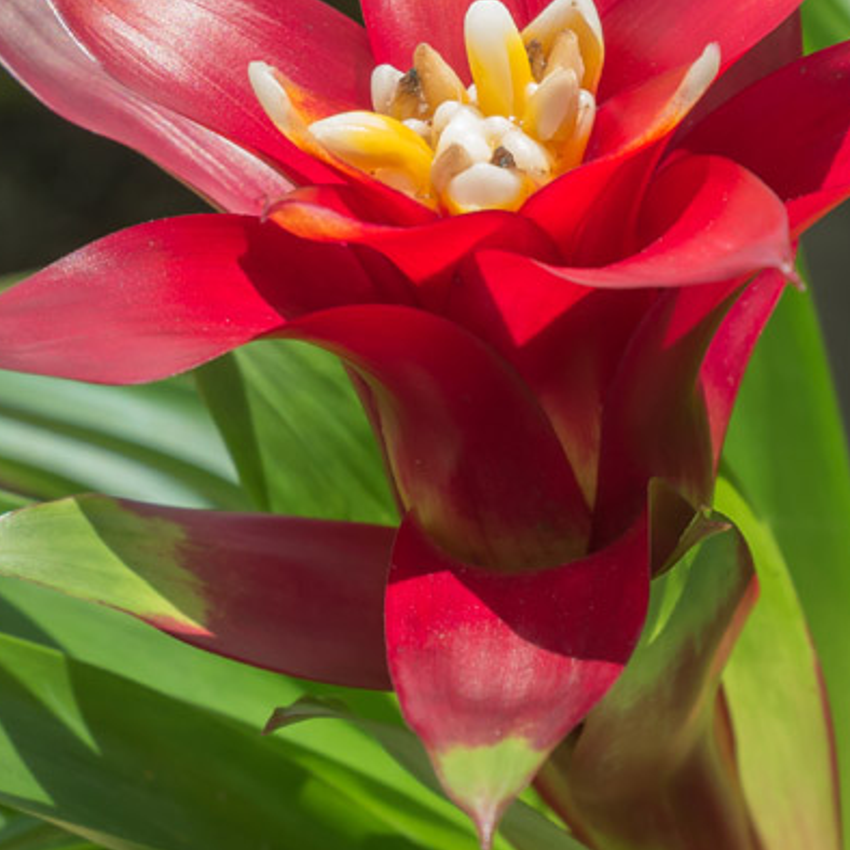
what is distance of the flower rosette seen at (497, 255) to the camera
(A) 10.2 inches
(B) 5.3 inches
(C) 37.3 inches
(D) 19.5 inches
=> A
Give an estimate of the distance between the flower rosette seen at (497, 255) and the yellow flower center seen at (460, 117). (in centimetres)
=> 1.8 centimetres
